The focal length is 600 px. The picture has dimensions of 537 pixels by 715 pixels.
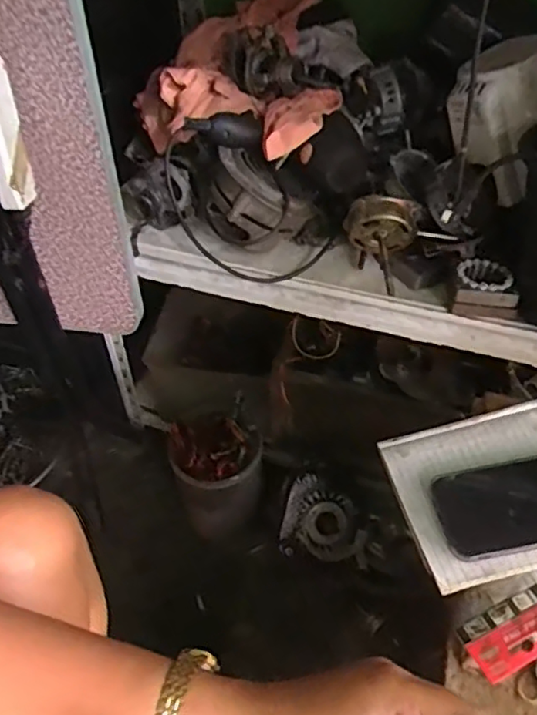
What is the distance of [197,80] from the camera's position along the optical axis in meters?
0.721

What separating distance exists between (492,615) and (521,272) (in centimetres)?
33.8

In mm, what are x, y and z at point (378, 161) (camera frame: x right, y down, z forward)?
(135, -241, 743)

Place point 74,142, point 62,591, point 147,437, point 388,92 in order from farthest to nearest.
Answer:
point 147,437 > point 388,92 > point 74,142 > point 62,591

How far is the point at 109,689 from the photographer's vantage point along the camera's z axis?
311mm

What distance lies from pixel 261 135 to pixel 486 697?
59.1 centimetres

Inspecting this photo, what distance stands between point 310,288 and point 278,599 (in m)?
0.482

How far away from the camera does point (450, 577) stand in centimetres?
51.0

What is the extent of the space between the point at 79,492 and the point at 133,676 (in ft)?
2.177

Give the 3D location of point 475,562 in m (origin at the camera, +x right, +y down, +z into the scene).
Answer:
(0.176, 0.174, 0.516)

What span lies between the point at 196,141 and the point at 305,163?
0.138 metres

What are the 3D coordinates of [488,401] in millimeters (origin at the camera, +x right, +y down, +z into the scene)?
(237, 47, 653)

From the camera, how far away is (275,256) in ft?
2.511

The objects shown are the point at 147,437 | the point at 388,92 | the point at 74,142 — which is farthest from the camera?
the point at 147,437

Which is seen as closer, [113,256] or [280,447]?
[113,256]

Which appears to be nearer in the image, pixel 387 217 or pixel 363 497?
pixel 387 217

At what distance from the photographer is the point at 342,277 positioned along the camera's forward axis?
2.343ft

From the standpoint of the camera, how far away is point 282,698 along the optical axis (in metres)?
0.312

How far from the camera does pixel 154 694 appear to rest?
0.310 m

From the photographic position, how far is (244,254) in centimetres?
75.1

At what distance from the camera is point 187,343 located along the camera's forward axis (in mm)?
1146

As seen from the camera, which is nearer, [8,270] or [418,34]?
[8,270]

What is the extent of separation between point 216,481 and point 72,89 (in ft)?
1.662
